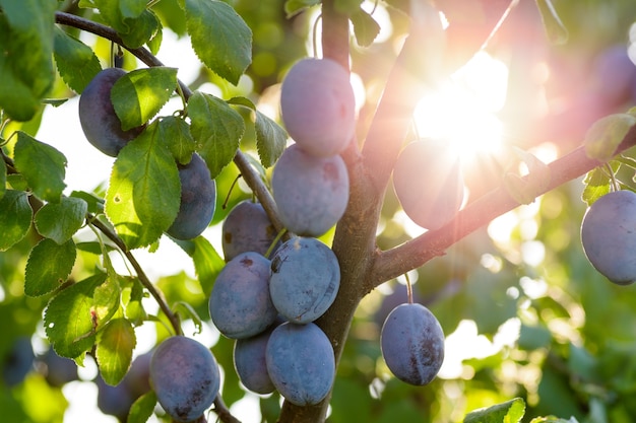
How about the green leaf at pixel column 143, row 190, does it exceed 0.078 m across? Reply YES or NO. NO
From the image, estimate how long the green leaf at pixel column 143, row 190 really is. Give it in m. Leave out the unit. 0.064
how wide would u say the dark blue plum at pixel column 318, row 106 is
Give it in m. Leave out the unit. 0.034
